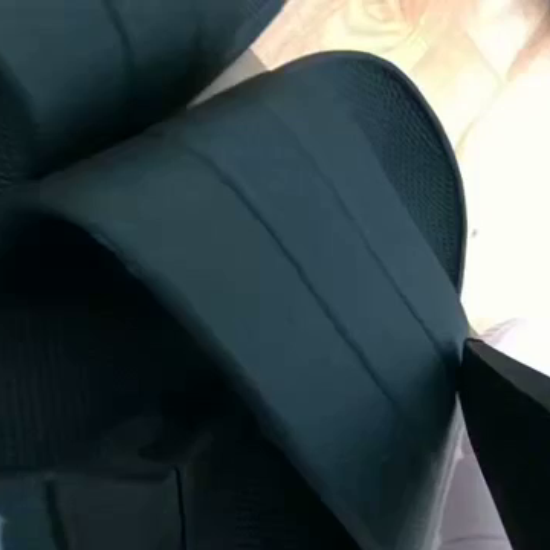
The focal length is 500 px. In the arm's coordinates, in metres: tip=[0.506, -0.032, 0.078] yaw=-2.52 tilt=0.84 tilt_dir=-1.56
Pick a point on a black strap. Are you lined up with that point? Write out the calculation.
Black strap: pixel (277, 262)
Where the gripper would land, going straight down: (358, 361)
Offset right in the image ≈ -0.031 m
Offset up in the image ≈ 0.012 m
Image right, in the arm's axes = (cos(yaw), sin(yaw)) = (cos(-2.52), sin(-2.52)) = (-0.813, -0.582)
Image up, in the arm's axes = (-sin(yaw), cos(yaw)) = (0.582, -0.813)
Move = offset right × image right + offset up × image up = -0.031 × (-0.813, -0.582) + 0.012 × (0.582, -0.813) = (0.032, 0.008) m
Target = tip + move = (0.506, -0.032) + (0.032, 0.008) = (0.538, -0.024) m
Length of the move = √(0.032² + 0.008²) = 0.033 m
Lined up (within 0.02 m)? 0.033 ≥ 0.02, so no
